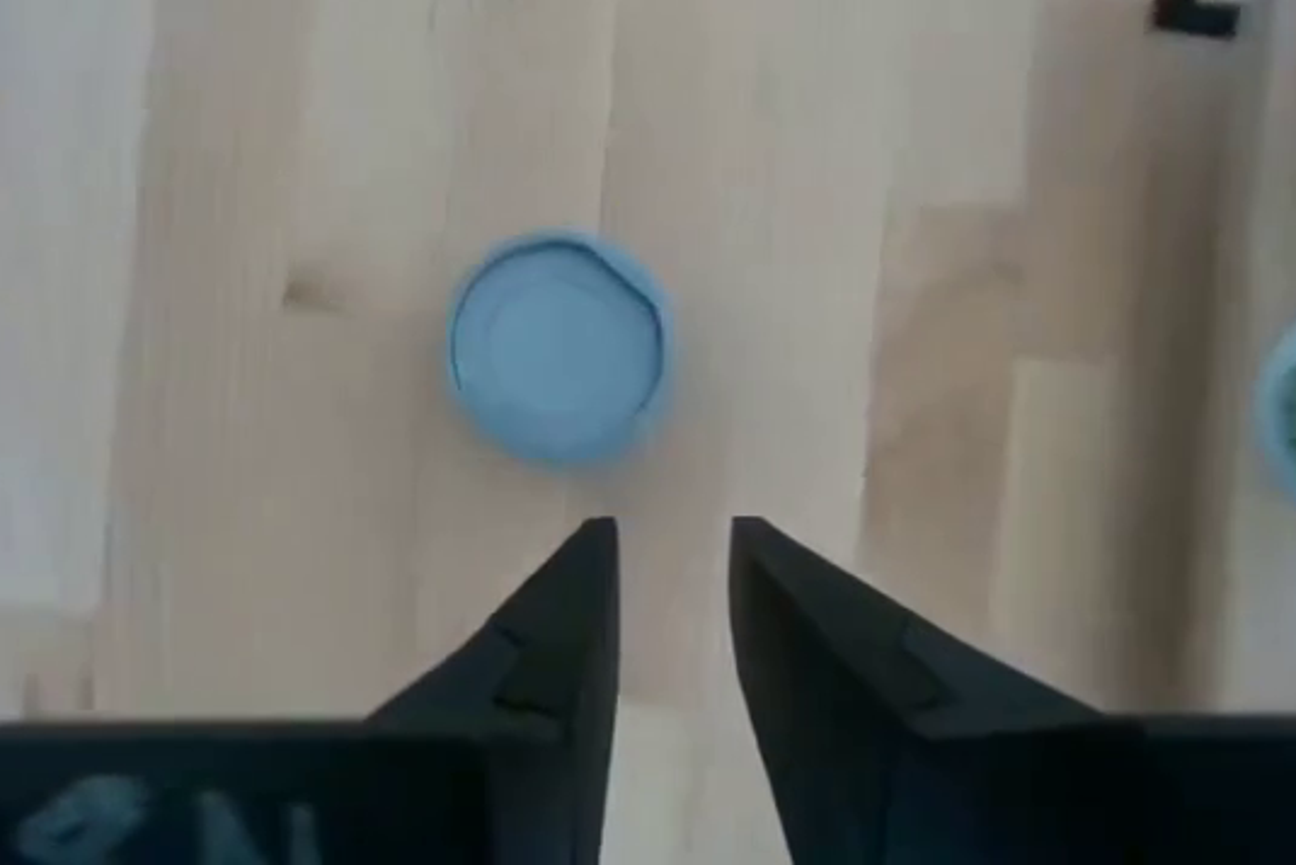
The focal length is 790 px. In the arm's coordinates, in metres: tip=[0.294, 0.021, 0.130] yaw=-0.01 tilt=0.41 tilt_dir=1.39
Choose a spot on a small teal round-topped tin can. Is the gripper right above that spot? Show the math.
Small teal round-topped tin can: pixel (560, 316)
Where the gripper would land: (599, 505)
Error right in the image ≈ -0.014 m
Error up in the image ≈ 0.059 m
Image right, in the arm's axes = (cos(yaw), sin(yaw)) = (cos(-0.01), sin(-0.01)) = (1.000, -0.010)
Image up, in the arm's axes = (-sin(yaw), cos(yaw)) = (0.010, 1.000)
Move = error right · image right + error up · image up = -0.014 · (1.000, -0.010) + 0.059 · (0.010, 1.000) = (-0.013, 0.059) m
New position = tip + move = (0.294, 0.021) + (-0.013, 0.059) = (0.281, 0.080) m
Distance to move = √((-0.013)² + 0.059²) = 0.060 m
Lined up (within 0.02 m)? 0.060 ≥ 0.02, so no
